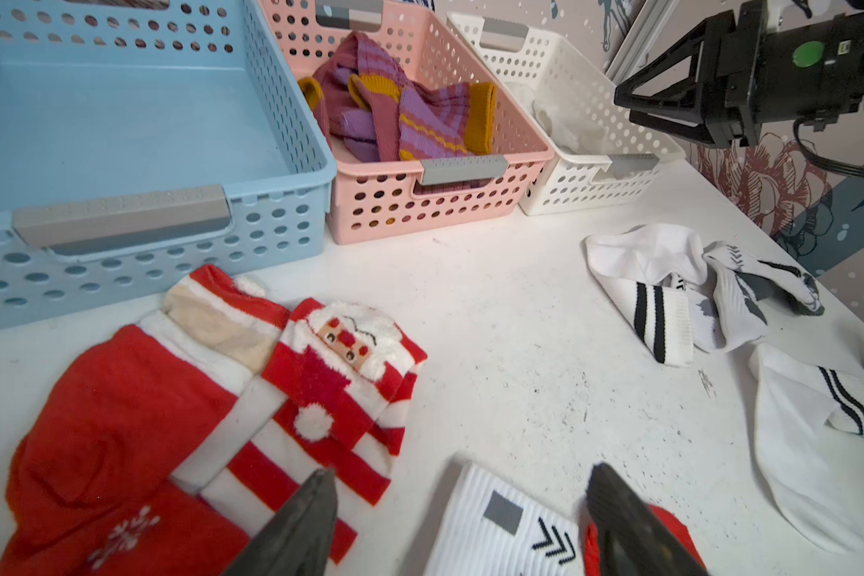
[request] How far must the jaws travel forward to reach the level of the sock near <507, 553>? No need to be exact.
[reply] about 5 cm
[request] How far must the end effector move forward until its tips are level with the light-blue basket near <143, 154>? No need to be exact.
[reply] about 24 cm
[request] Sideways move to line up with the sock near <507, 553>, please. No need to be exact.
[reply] right by 3 cm
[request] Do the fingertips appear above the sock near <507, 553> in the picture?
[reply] yes
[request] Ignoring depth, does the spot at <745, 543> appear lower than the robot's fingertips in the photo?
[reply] yes
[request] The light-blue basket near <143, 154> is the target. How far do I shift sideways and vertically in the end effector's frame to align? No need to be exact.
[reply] left by 26 cm; up by 4 cm
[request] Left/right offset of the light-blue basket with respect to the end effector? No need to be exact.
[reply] left by 26 cm
